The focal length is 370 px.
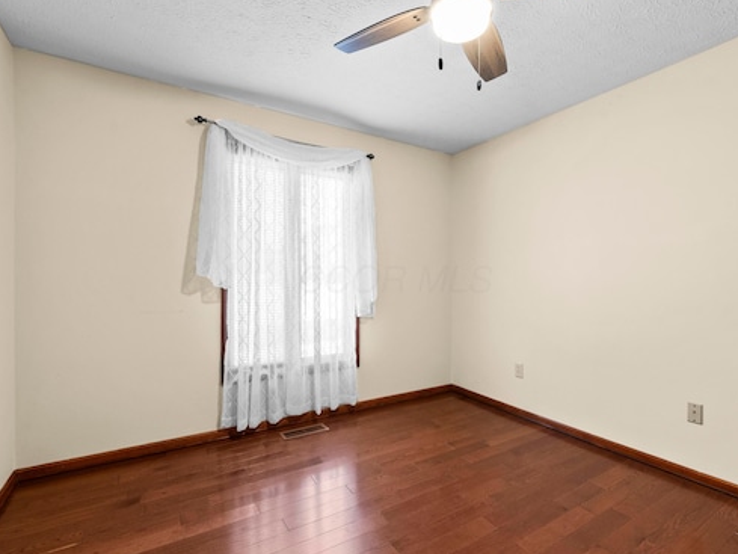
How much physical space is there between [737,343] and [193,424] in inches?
134

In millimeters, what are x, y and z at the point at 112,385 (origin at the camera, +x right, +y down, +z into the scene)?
(-1608, 690, 2483)

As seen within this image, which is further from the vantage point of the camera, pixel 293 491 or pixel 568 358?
pixel 568 358

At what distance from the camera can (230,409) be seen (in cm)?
280

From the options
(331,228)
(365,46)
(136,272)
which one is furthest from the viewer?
(331,228)

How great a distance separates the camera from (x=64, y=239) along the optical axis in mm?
2371

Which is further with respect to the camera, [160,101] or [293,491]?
[160,101]

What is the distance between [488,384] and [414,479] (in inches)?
61.6

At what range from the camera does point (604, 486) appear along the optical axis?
6.65 feet

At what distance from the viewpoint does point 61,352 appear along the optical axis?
2.37m

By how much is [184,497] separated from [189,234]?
1633mm

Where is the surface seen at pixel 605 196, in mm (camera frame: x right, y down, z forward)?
(1692, -567, 2519)

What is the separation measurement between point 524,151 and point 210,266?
8.83 feet

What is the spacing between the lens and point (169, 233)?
2647mm

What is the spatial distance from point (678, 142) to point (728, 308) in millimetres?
1027

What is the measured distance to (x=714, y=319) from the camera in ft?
6.47

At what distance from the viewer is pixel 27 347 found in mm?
2301

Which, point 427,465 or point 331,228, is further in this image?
point 331,228

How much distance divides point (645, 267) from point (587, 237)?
0.45 m

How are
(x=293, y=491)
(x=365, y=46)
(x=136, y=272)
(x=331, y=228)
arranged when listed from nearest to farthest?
(x=365, y=46) < (x=293, y=491) < (x=136, y=272) < (x=331, y=228)

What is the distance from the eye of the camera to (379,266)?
11.6 feet

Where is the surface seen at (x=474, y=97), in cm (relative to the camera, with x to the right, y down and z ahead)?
(78, -130, 265)

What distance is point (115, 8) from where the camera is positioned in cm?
191
